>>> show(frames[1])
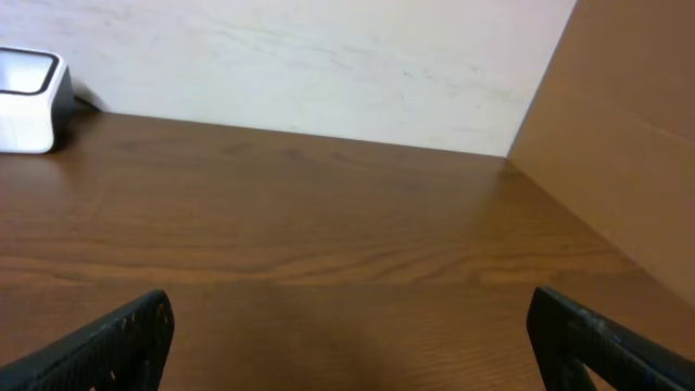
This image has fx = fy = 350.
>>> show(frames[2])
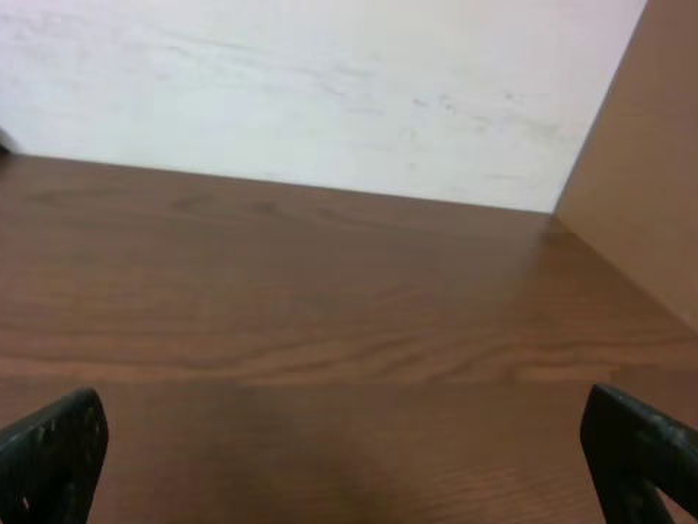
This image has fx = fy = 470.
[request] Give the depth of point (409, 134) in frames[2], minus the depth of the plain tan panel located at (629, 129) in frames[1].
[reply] 12.5 centimeters
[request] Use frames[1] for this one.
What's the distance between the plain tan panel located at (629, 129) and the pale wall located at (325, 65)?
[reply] ~44.3 centimeters
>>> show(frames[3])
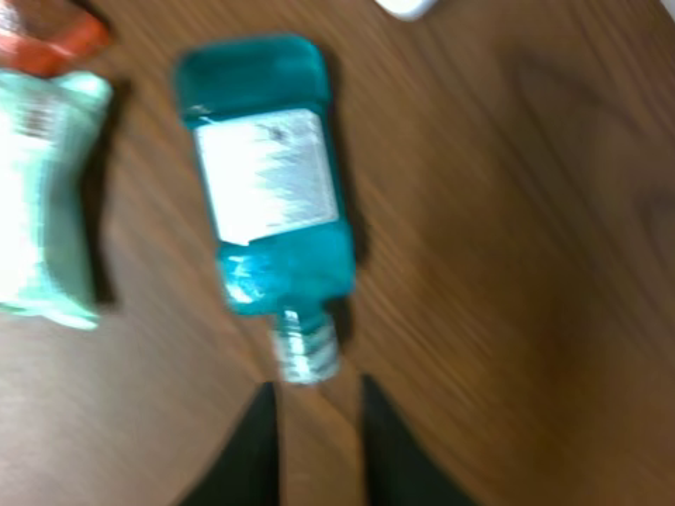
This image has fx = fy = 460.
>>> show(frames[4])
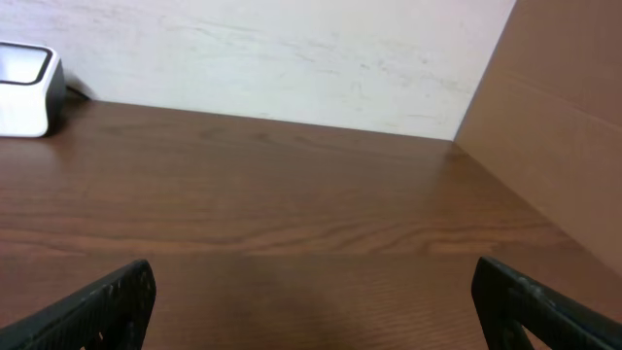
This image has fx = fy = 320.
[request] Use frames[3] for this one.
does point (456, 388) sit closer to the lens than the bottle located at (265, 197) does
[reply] Nope
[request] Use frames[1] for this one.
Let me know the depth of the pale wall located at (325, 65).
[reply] ~55.1 centimeters
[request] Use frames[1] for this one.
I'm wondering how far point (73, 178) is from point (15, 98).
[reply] ~10.3 centimeters
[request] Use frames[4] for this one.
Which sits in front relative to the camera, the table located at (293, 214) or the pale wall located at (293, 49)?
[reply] The table
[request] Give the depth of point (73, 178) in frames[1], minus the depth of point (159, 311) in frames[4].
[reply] 13.6 centimeters
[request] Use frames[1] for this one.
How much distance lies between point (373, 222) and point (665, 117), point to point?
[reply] ~39.5 centimeters
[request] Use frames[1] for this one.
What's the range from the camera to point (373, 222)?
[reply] ~41.5 centimeters
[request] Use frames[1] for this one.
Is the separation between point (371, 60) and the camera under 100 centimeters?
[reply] Yep
